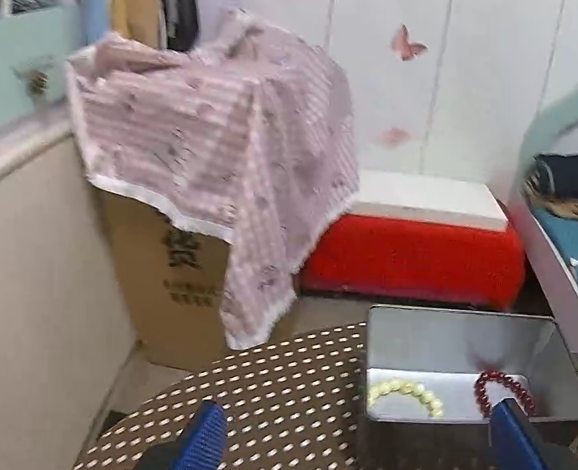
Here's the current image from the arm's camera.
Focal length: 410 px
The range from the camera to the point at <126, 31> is 37.4 in.
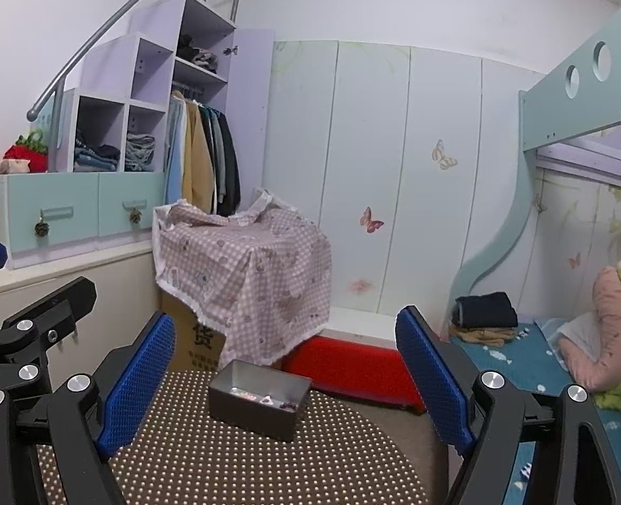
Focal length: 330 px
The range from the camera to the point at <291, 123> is 67.7 in.
